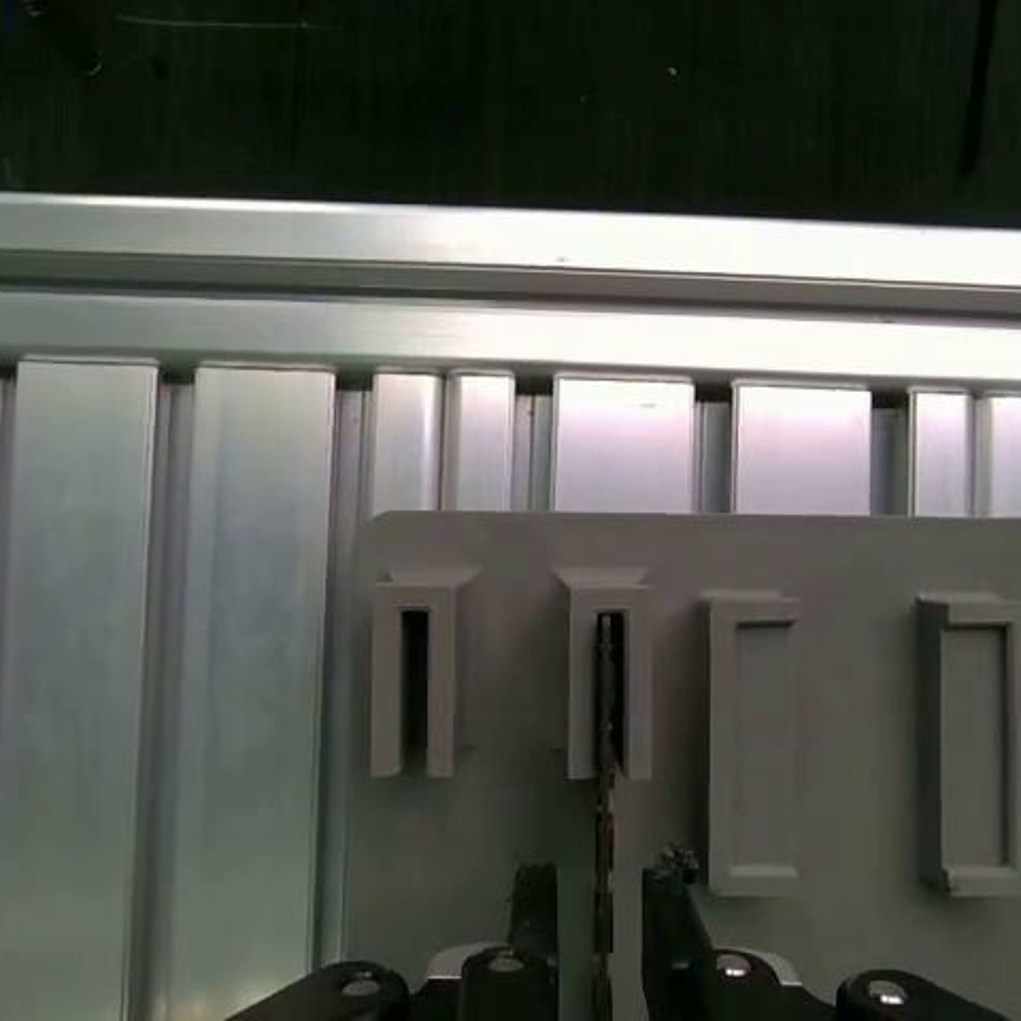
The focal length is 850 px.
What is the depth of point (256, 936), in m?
0.18
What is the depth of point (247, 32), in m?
1.00
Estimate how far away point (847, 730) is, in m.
0.18
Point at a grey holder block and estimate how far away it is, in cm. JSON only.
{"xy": [977, 658], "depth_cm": 16.9}
